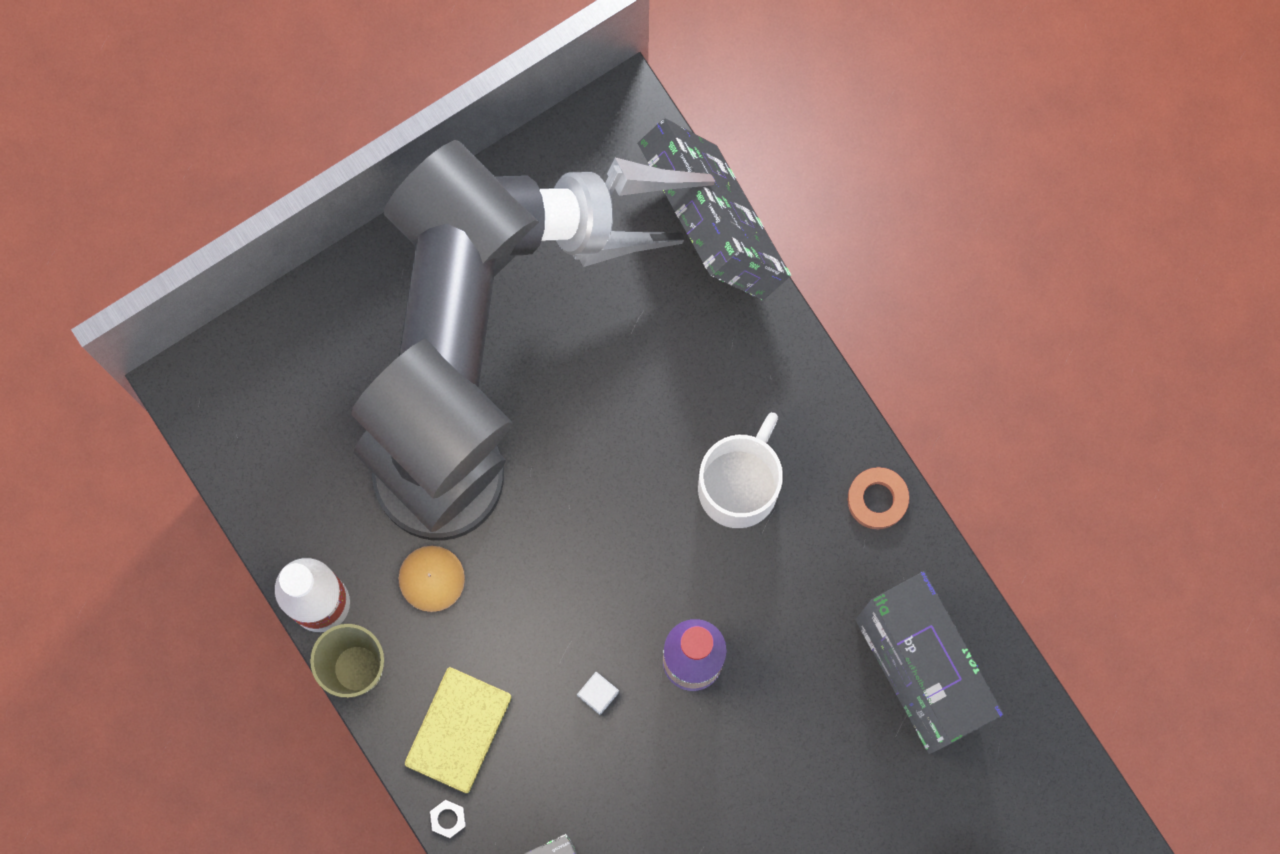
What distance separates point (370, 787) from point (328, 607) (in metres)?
1.01

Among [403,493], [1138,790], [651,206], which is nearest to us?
[403,493]

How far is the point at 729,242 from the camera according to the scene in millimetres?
3044

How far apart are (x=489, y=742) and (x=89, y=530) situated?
3.573 feet

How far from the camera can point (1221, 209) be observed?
13.447 ft

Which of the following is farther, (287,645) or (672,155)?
(287,645)

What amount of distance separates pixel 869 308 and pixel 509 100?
1069 millimetres

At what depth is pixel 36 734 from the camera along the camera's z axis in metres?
4.00

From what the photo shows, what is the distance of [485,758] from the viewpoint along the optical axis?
3.14 metres

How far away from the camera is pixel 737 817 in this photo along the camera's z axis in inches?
123.26

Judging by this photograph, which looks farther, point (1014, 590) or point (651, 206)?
point (1014, 590)

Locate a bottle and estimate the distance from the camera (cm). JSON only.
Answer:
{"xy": [312, 595], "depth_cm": 297.7}

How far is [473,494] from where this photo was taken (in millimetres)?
3046

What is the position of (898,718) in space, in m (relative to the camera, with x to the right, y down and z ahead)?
(0.259, 0.292, 3.146)

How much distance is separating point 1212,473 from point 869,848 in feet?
3.65

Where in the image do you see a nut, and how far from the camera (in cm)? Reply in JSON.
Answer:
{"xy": [436, 815], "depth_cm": 311.4}

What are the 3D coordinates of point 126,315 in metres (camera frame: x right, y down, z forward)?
(-0.492, -0.107, 3.006)

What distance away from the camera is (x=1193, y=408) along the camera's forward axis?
4059 millimetres

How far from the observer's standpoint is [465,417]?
282.9 cm
